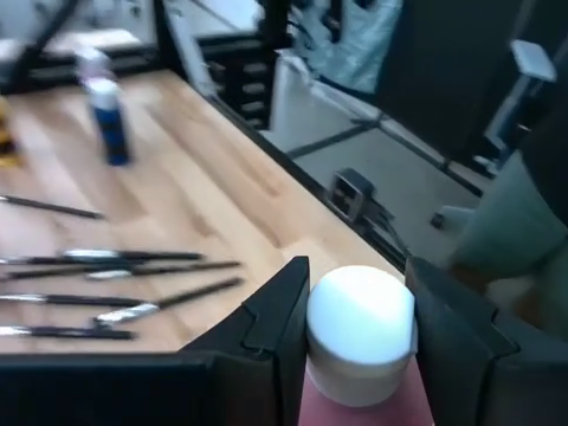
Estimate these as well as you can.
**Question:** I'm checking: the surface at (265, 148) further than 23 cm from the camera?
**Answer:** Yes

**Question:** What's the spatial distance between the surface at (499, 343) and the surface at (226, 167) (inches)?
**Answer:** 19.6 in

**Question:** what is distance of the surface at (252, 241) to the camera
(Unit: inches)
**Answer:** 17.4 in

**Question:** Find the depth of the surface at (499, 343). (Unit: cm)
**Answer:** 5.8 cm

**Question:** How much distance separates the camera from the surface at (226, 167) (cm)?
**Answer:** 53.7 cm

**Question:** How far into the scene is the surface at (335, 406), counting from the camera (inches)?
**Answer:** 3.9 in

